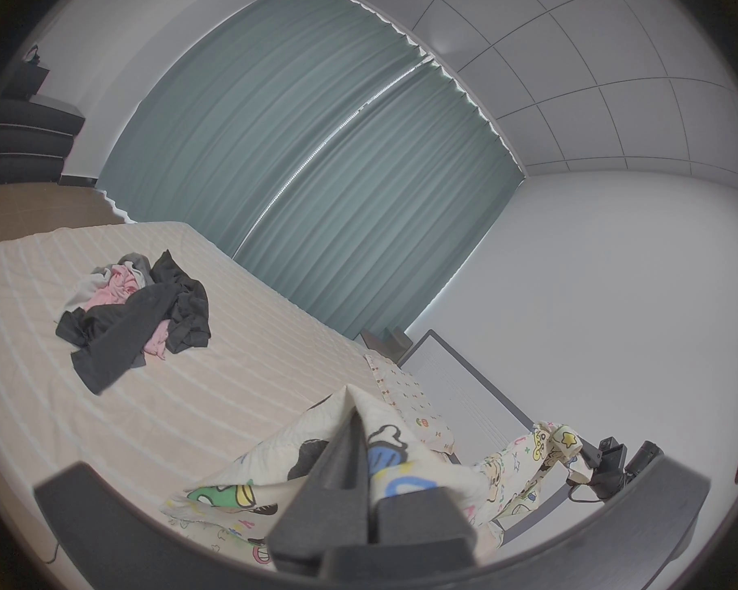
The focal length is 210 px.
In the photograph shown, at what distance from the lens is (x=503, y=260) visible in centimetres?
155.1

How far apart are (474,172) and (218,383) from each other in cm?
237.9

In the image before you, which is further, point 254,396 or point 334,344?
point 334,344

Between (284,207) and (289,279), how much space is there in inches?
22.49

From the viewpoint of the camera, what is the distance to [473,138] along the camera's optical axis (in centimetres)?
160.6

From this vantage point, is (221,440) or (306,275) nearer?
(221,440)

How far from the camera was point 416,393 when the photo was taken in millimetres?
1233

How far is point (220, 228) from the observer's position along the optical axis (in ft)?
4.483

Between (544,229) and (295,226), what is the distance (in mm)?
1995

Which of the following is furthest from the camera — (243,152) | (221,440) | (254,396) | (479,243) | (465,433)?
(479,243)

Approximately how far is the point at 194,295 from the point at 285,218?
1.093 metres

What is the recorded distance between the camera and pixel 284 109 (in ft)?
3.948

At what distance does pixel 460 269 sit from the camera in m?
1.953

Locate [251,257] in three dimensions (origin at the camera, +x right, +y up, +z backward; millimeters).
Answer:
(-924, 297, -1504)

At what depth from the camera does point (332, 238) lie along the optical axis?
1.620 m

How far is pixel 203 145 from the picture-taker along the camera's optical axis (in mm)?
1130

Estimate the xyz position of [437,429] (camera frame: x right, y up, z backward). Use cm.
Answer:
(35.2, -68.7, -92.7)

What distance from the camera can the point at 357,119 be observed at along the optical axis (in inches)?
53.32

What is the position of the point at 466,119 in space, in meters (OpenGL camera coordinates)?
(0.934, 1.696, -1.530)

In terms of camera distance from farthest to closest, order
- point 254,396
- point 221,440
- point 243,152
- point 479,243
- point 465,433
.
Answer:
point 479,243 → point 243,152 → point 465,433 → point 254,396 → point 221,440

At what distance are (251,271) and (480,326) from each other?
1.791 m

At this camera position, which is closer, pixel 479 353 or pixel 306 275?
pixel 479 353

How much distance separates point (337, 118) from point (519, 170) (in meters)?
1.998
